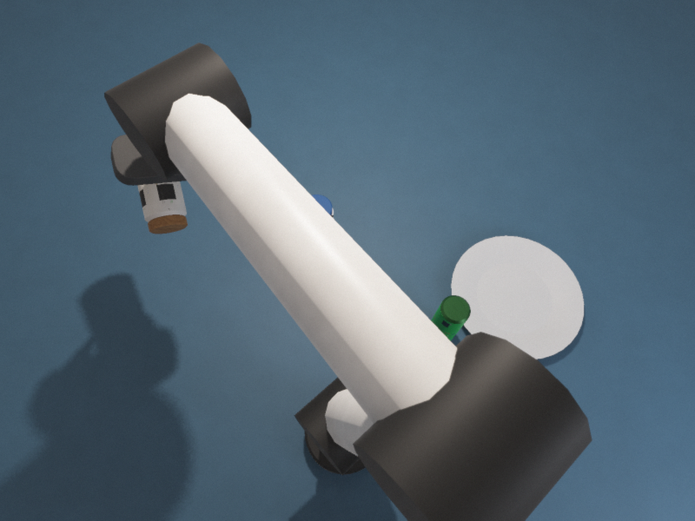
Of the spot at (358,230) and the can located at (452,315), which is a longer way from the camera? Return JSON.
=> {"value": "spot at (358,230)"}
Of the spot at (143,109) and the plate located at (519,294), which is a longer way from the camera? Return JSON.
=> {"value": "plate located at (519,294)"}
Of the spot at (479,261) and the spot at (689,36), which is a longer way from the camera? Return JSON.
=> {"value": "spot at (689,36)"}
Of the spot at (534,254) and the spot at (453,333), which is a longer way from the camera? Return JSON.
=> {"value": "spot at (534,254)"}
